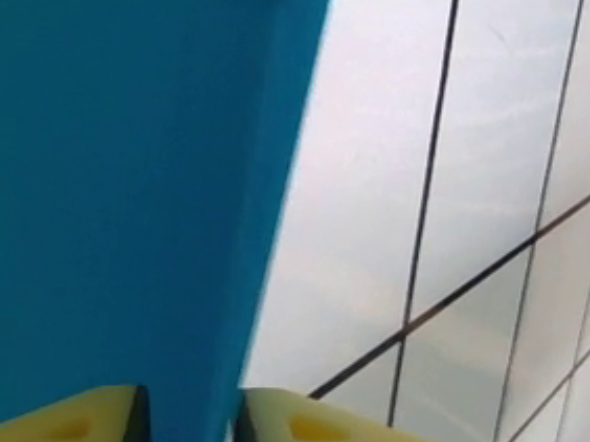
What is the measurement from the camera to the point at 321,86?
0.171 metres

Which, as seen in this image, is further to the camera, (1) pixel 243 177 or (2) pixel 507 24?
(2) pixel 507 24

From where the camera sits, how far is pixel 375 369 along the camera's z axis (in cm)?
23.7

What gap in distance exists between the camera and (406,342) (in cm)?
25.0

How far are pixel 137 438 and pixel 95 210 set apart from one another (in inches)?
2.01

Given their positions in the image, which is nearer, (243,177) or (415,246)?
(243,177)

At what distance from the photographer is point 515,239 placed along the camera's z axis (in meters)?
0.305

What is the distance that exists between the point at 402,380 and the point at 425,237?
0.045 m

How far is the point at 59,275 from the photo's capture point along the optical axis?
4.93 inches

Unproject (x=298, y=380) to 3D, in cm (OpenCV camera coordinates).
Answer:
(0.0, 3.7, 20.2)

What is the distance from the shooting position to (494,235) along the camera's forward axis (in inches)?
11.22

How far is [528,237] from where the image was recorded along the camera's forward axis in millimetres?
316

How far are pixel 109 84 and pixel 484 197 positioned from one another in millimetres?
170

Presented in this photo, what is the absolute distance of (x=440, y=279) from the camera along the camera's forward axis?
0.845 feet

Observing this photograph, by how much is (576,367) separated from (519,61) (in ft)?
0.759

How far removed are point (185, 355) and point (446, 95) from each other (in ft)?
0.346

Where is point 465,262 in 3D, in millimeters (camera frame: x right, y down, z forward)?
(52, 12, 271)

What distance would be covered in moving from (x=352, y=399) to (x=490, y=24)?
0.357 ft

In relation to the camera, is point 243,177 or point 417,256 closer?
point 243,177

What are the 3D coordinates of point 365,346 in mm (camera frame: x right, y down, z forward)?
(18, 32, 228)

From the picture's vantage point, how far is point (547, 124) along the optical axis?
29.7 centimetres
